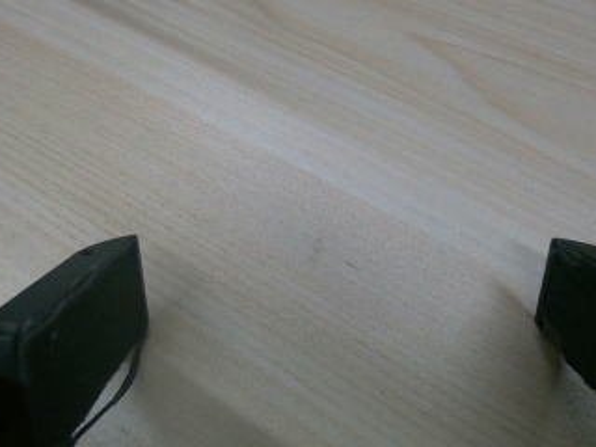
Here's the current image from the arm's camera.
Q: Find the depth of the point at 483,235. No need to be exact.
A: 110 millimetres
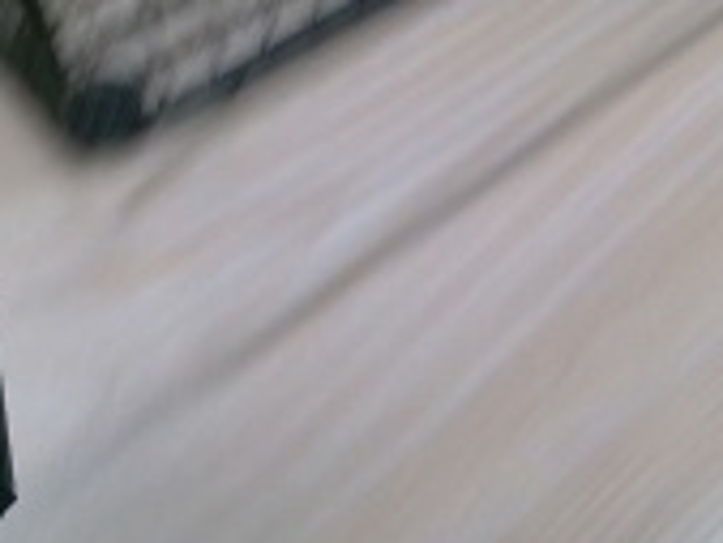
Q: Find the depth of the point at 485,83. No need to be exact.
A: 211 millimetres
